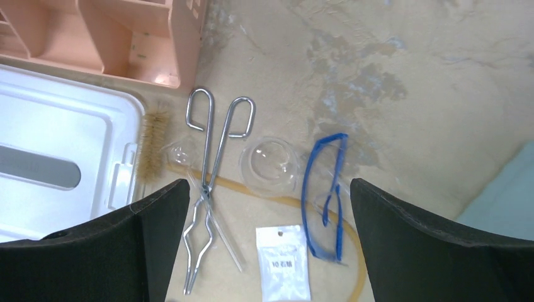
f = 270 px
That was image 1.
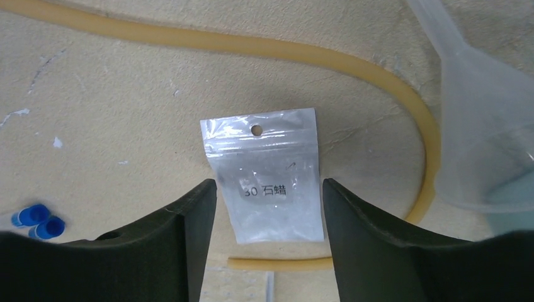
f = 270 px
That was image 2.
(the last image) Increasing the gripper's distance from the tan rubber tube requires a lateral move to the right.
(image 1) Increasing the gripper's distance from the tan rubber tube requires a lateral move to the right.
